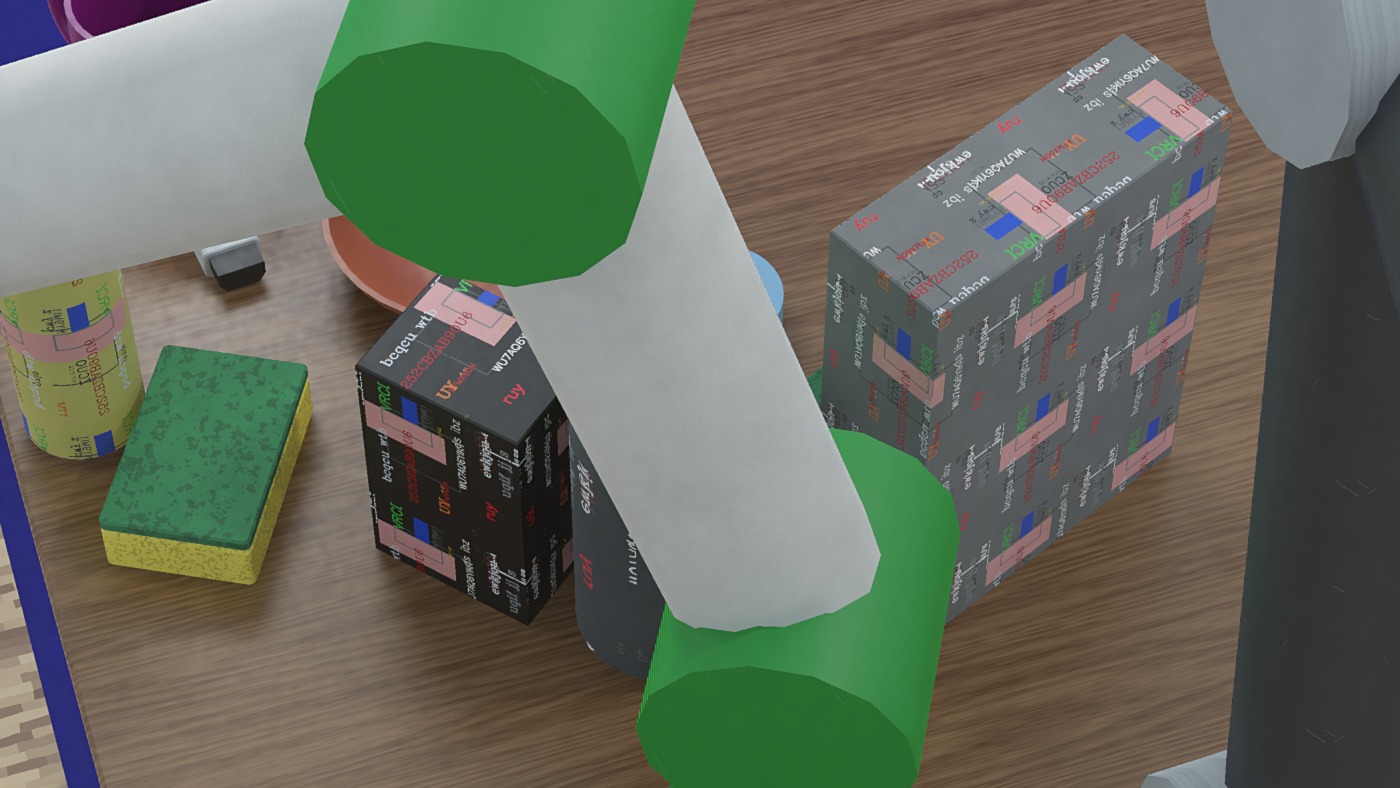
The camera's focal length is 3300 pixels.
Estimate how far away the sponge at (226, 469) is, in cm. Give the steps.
Physical size ~ 6.9 cm
Edges: (129, 438), (286, 489)
Size in pixels = sqrt((286 - 129)**2 + (489 - 438)**2) = 165 px
Distance from the camera = focal length * physical size / size in pixels = 3300 * 6.9 / 165 = 138.0 cm
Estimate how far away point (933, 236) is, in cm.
122.2
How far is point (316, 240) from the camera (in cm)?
150.3
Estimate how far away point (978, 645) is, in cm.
136.1
